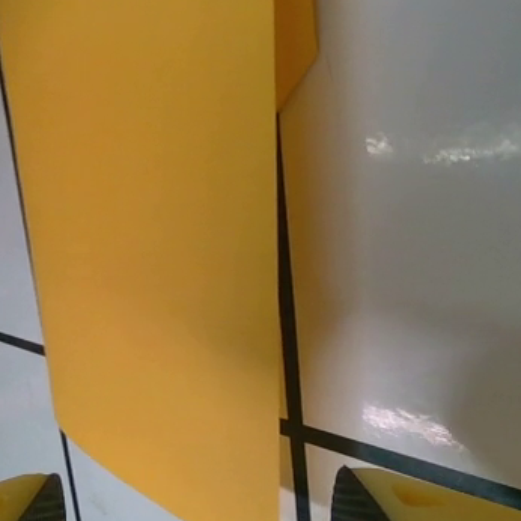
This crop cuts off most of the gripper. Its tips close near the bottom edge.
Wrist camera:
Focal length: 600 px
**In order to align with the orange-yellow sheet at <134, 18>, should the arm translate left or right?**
left

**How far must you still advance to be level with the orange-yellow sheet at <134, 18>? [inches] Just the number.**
2.7

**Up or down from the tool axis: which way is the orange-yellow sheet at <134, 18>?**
up

